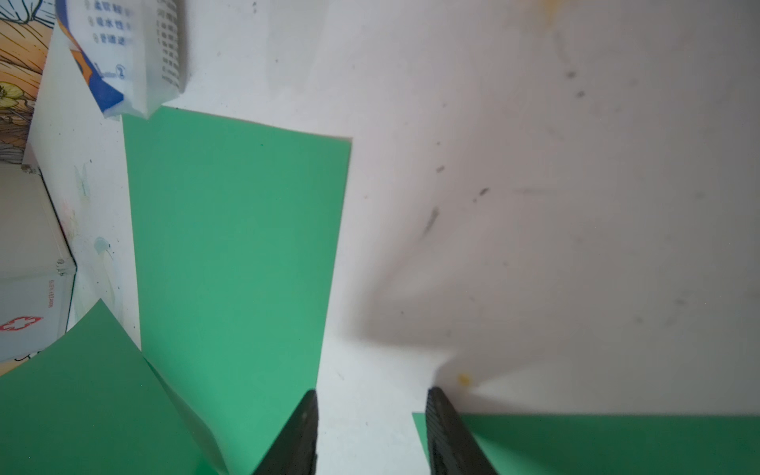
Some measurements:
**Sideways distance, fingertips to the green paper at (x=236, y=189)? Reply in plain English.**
The lateral offset of the green paper at (x=236, y=189) from the gripper fingertips is 2.9 in left.

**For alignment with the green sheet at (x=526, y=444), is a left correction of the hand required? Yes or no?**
no

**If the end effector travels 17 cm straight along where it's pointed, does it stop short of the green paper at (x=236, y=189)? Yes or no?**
no

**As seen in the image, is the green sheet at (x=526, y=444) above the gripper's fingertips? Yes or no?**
No.

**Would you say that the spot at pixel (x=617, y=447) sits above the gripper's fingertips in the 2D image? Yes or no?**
No.

